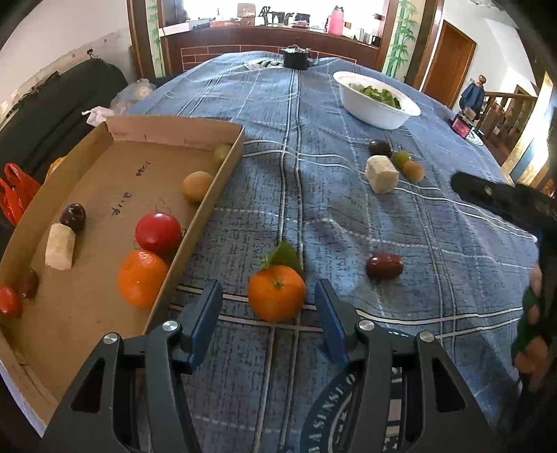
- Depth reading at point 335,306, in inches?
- about 3.5 inches
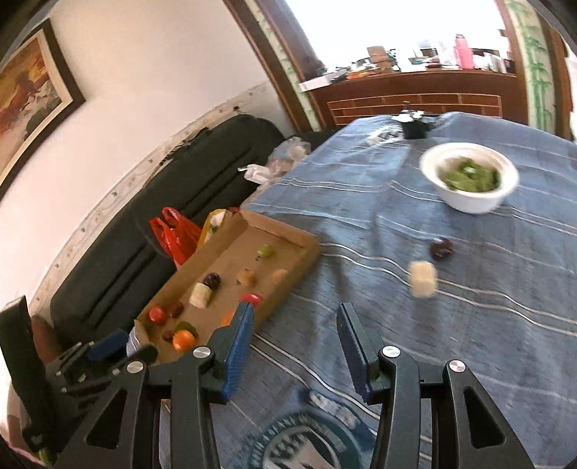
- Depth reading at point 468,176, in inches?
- about 9.9 inches
